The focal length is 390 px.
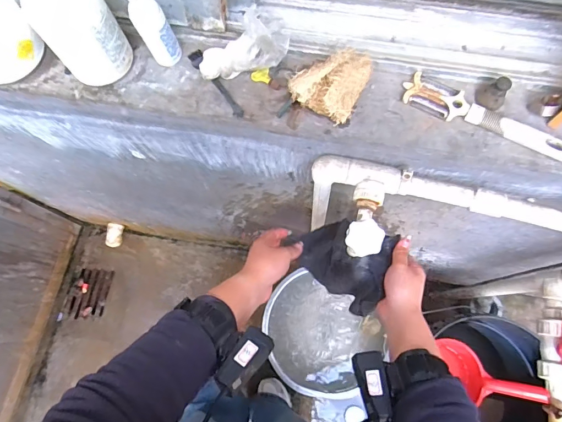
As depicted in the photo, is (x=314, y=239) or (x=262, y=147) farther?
(x=314, y=239)

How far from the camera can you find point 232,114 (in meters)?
0.486

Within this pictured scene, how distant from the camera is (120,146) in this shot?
0.639 metres

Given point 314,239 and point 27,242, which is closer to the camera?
point 314,239

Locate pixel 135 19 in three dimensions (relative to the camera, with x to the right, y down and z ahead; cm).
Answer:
(-16.3, -21.5, 43.6)

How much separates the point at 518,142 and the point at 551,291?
0.438 m

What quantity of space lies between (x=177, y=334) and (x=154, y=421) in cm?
7.7

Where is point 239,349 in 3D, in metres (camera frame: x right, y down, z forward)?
(-0.045, 0.150, 0.419)

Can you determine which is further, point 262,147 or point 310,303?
point 310,303

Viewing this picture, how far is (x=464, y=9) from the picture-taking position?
46.9cm

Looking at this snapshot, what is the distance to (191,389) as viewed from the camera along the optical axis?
15.07 inches

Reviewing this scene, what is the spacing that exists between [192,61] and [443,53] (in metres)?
0.317

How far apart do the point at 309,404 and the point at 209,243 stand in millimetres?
673

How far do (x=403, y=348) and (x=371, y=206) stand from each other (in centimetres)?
17.8

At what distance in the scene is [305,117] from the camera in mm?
484

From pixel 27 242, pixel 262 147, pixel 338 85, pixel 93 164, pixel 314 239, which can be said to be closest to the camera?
pixel 338 85

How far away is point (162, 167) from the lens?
0.719m

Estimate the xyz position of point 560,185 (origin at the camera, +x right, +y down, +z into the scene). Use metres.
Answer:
(0.359, -0.033, 0.493)

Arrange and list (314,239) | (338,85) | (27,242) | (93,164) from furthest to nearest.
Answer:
1. (27,242)
2. (93,164)
3. (314,239)
4. (338,85)

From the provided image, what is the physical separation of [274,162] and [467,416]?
396mm

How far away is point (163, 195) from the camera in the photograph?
0.917 meters

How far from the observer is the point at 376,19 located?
19.46 inches

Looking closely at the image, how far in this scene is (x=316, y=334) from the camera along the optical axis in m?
1.267
